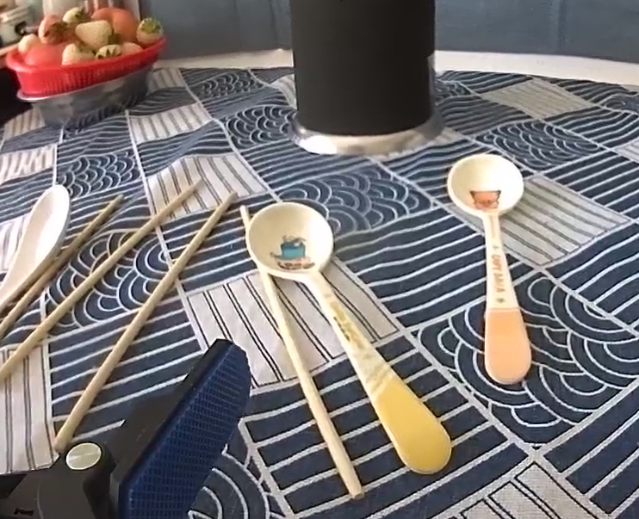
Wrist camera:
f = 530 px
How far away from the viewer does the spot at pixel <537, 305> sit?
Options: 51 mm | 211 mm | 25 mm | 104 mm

211 mm

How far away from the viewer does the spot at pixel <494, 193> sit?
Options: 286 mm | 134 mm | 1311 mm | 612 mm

286 mm

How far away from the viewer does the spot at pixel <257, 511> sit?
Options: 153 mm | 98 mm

153 mm

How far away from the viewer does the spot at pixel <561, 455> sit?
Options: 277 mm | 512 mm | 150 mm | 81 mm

150 mm

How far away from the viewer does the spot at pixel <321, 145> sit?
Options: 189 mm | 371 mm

371 mm

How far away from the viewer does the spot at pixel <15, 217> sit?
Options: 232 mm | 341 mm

341 mm

